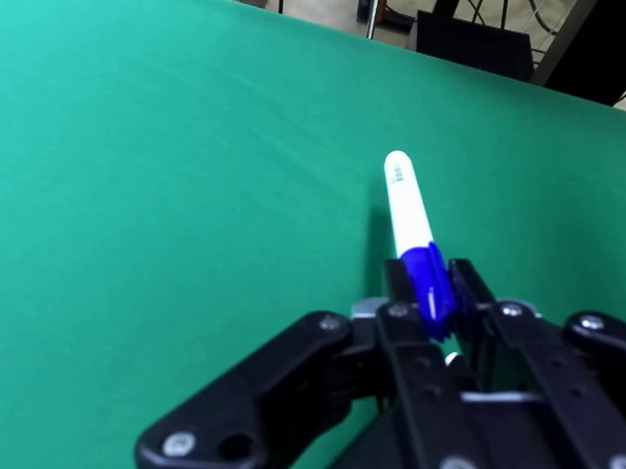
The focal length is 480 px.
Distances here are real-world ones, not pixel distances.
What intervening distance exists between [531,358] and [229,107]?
0.841 feet

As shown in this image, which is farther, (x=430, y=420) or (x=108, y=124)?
(x=108, y=124)

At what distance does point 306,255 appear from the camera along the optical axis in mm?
250

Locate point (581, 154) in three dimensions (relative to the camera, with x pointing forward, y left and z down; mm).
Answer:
(326, -189, -56)

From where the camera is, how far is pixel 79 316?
21.7cm

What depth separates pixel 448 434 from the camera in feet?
0.24

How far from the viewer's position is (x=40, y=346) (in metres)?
0.21

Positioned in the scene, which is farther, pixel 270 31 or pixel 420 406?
pixel 270 31

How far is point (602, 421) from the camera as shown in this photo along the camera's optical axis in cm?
7.6

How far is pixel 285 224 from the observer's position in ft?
0.85

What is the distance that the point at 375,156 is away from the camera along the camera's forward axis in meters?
0.30

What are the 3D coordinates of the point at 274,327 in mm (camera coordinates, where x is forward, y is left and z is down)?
(224, 18, 44)

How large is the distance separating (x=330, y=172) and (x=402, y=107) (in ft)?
0.28

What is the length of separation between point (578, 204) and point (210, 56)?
264 mm

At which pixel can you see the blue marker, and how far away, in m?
[416,246], 0.175 m

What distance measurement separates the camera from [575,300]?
0.834 feet

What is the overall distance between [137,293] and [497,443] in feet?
0.60

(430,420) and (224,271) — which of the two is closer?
(430,420)
